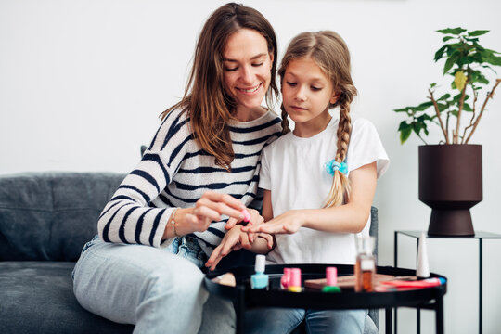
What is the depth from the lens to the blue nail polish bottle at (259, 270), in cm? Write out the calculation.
Edge pixels: (259, 254), (259, 289)
Real size across the view ≈ 6.1 cm
Size in pixels = 289 - 254 = 35 px
Focal length ≈ 510 px
Depth = focal length · real size / size in pixels = 510 · 6.1 / 35 = 88.9 cm
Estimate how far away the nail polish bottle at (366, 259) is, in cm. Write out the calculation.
Edge pixels: (365, 235), (365, 291)
Real size across the view ≈ 9.2 cm
Size in pixels = 291 - 235 = 56 px
Depth = focal length · real size / size in pixels = 510 · 9.2 / 56 = 83.8 cm
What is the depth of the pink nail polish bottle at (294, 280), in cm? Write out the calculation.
Edge pixels: (296, 268), (294, 292)
Real size across the view ≈ 4.2 cm
Size in pixels = √((296 - 294)² + (292 - 268)²) = 24 px
Depth = focal length · real size / size in pixels = 510 · 4.2 / 24 = 89.2 cm
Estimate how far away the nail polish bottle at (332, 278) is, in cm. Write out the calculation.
Edge pixels: (330, 266), (330, 292)
Real size across the view ≈ 4.3 cm
Size in pixels = 292 - 266 = 26 px
Depth = focal length · real size / size in pixels = 510 · 4.3 / 26 = 84.3 cm
